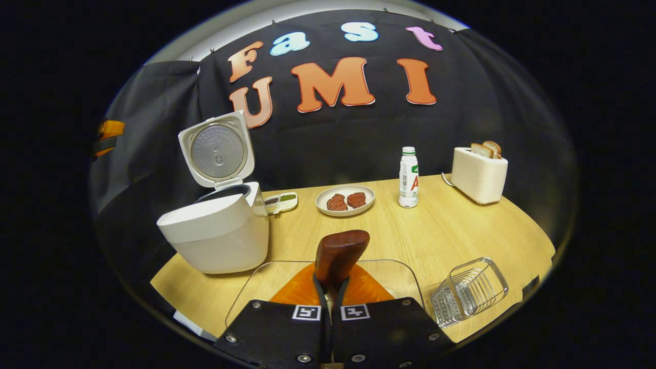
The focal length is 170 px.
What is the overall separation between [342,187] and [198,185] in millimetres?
877

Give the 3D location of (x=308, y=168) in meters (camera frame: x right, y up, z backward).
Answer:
(-0.104, 0.113, -0.816)

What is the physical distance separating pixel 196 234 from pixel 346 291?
0.274 m

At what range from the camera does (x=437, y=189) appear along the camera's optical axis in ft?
1.683

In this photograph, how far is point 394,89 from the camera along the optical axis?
1.885 ft

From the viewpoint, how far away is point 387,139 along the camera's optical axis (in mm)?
686

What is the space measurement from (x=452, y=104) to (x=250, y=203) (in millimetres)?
949

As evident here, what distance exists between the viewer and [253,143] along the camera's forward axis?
810mm

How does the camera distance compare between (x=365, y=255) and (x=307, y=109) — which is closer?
(x=365, y=255)

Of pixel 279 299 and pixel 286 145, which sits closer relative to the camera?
pixel 279 299

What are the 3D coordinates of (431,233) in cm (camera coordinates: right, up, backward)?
(23.6, -11.9, -31.3)

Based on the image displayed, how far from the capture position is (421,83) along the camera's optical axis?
0.530 metres

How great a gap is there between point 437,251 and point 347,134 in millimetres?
638

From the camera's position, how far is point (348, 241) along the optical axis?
0.283 ft

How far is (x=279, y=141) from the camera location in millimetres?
782

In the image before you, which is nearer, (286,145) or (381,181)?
(381,181)

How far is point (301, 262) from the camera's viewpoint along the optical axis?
317 mm
